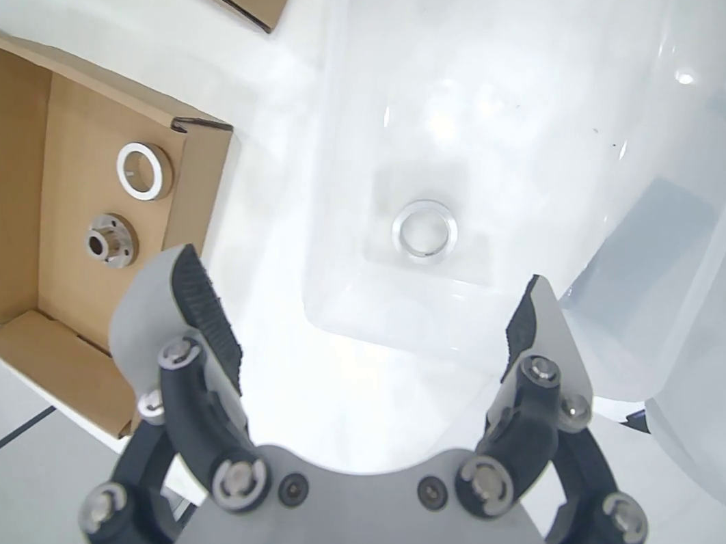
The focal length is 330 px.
Side to side, the width of the flanged hub seen at (111, 240) is about 4.9 cm.
